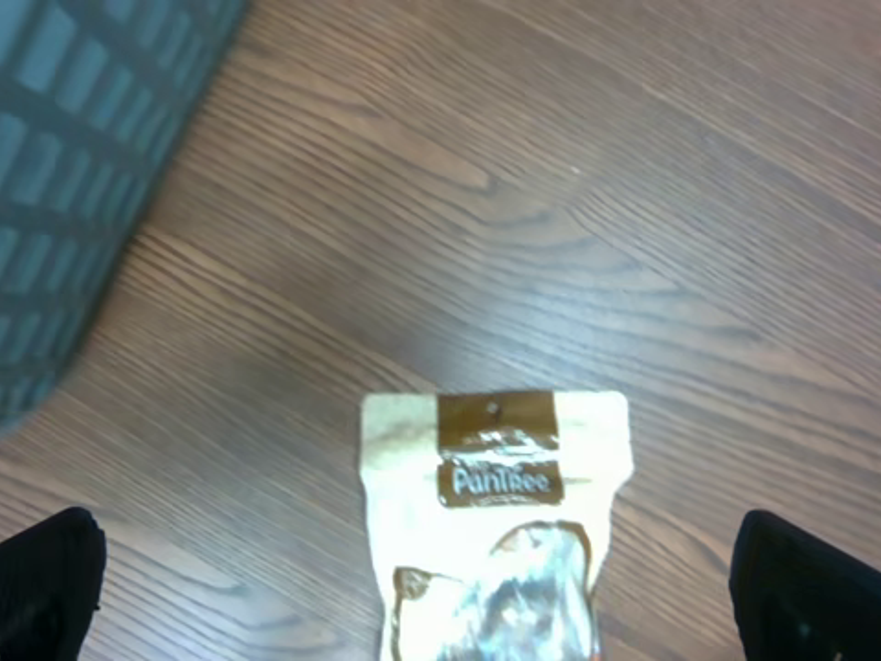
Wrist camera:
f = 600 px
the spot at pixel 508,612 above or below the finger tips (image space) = below
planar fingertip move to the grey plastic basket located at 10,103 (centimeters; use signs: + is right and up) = [-12.4, +5.5]
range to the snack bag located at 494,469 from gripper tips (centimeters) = 25.9
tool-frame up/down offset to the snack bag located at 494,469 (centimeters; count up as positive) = -15.0
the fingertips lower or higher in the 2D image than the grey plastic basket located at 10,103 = lower
